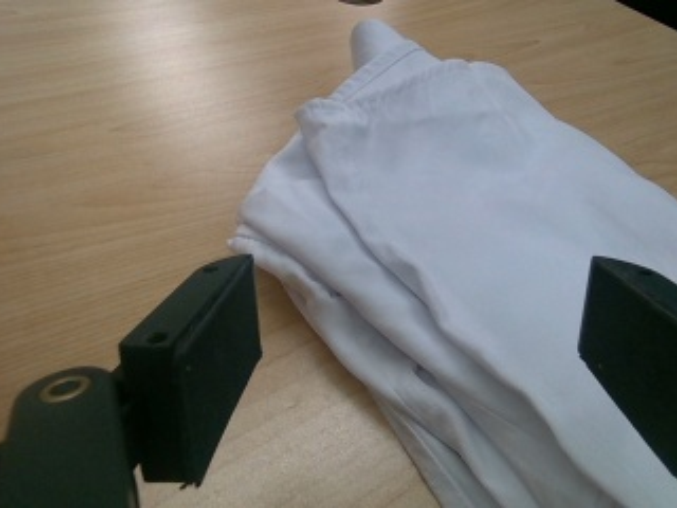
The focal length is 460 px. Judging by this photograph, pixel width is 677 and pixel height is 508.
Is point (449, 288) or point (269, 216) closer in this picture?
point (449, 288)

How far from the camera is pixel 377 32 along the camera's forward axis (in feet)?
0.71

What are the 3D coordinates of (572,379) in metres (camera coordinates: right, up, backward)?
(0.069, -0.037, -0.129)

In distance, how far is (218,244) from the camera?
20.9cm

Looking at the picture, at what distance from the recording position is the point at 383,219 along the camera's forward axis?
0.576 feet

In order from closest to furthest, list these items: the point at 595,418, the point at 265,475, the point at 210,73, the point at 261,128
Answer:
the point at 595,418
the point at 265,475
the point at 261,128
the point at 210,73

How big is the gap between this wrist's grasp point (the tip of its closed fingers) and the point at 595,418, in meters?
0.06

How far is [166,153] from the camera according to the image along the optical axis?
0.818 ft

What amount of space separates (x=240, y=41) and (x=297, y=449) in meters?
0.29

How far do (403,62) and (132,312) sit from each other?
0.16 meters

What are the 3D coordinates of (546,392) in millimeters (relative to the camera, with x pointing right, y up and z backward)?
(58, -39, -123)

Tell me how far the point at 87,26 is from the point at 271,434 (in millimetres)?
327

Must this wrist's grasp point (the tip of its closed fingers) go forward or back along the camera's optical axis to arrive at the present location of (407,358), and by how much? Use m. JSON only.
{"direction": "forward", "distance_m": 0.045}

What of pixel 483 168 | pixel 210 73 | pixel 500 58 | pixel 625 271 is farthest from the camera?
pixel 500 58

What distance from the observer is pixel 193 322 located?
75 millimetres

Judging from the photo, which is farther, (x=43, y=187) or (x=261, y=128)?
(x=261, y=128)

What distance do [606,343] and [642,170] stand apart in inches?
8.83

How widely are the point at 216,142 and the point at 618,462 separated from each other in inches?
9.11

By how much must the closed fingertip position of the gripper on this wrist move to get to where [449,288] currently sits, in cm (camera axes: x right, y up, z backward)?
(1.8, -0.6, -4.5)

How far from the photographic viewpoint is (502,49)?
1.147ft

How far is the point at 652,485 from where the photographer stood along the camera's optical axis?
103mm

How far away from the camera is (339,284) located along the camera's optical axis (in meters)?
0.16

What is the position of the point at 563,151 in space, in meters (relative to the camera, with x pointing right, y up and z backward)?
(0.114, 0.052, -0.223)

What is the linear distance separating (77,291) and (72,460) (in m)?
0.16

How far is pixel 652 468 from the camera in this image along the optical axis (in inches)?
4.24

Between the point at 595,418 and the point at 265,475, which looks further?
the point at 265,475

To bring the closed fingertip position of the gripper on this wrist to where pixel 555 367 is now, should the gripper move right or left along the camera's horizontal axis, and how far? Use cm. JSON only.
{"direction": "right", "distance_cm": 4.5}
